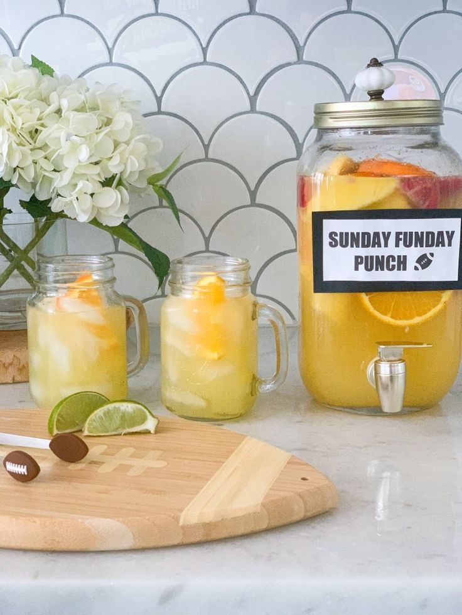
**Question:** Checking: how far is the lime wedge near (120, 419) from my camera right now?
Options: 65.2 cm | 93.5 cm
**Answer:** 93.5 cm

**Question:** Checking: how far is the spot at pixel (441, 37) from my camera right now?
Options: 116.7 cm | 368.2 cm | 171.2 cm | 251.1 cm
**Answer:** 116.7 cm

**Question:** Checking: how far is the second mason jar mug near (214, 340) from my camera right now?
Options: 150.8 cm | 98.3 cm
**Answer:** 98.3 cm

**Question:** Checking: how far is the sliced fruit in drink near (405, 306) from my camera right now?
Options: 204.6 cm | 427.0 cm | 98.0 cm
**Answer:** 98.0 cm

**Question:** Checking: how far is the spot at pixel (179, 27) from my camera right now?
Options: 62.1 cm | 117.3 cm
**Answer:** 117.3 cm

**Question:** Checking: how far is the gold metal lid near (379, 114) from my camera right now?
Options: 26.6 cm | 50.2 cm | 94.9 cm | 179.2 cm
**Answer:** 94.9 cm

